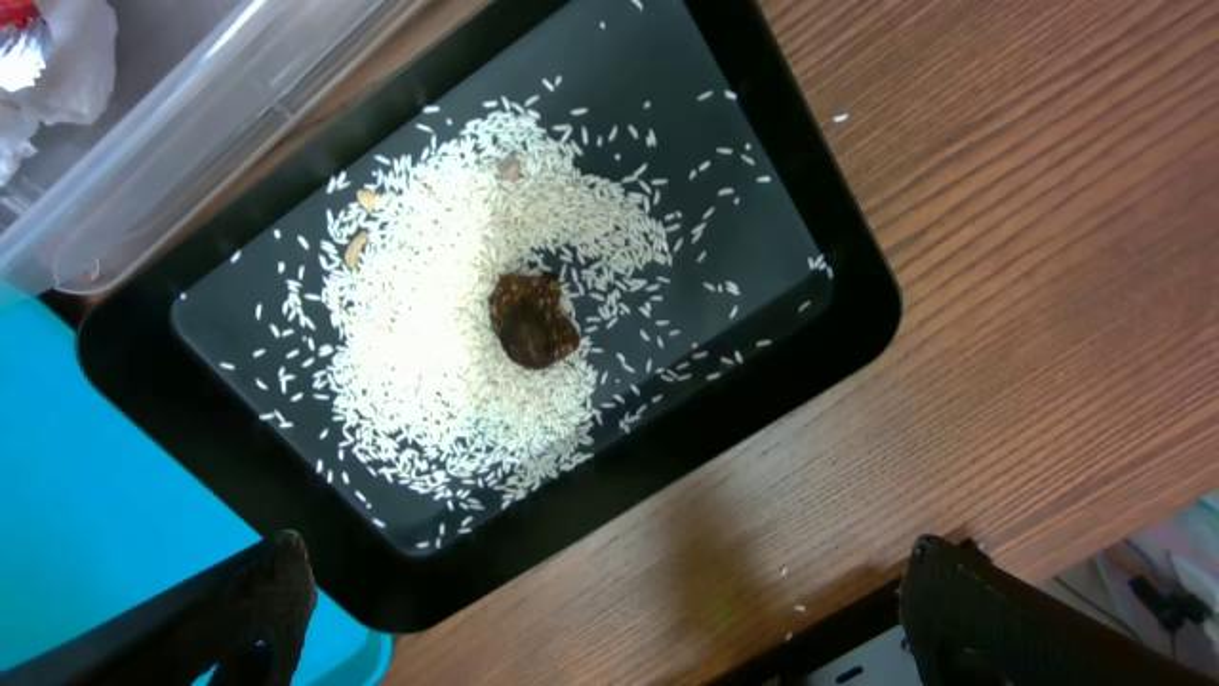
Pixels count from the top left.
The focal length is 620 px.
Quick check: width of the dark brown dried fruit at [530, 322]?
3cm
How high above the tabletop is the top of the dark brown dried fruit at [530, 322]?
3cm
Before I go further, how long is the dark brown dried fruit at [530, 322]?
4cm
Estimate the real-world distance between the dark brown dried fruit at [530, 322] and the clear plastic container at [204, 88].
15cm
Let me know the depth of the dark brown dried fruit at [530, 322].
25cm
